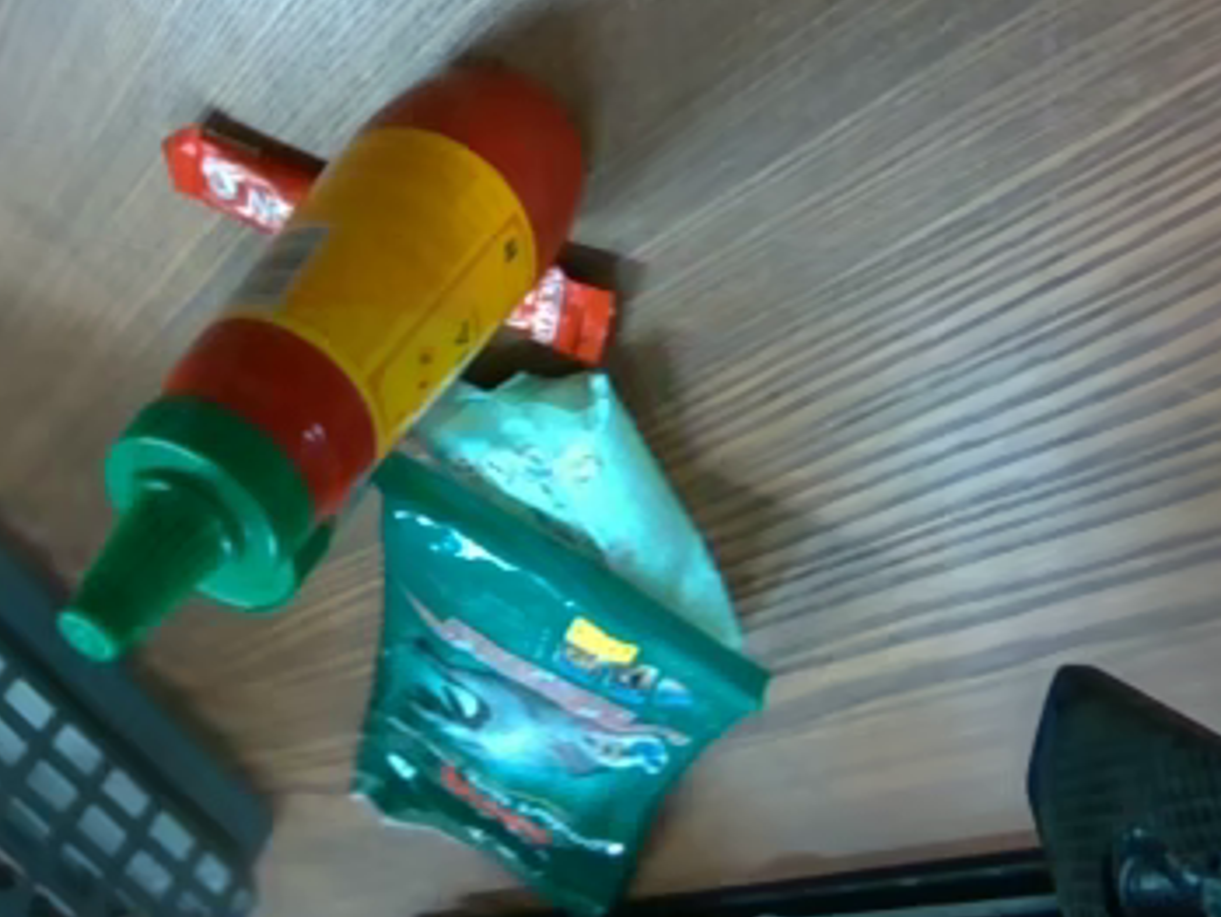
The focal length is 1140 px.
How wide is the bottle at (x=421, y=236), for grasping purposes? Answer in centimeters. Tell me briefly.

Width-wise, the bottle at (x=421, y=236) comes in at 4.4 cm.

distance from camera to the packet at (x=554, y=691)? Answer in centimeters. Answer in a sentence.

The z-distance from the camera to the packet at (x=554, y=691) is 38.7 cm.

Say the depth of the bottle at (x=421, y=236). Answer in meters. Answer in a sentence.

Relative to the camera, the bottle at (x=421, y=236) sits at a depth of 0.251 m.

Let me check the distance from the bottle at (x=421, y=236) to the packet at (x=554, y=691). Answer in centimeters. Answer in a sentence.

In the real scene, the bottle at (x=421, y=236) and the packet at (x=554, y=691) are separated by 20.4 cm, point to point.

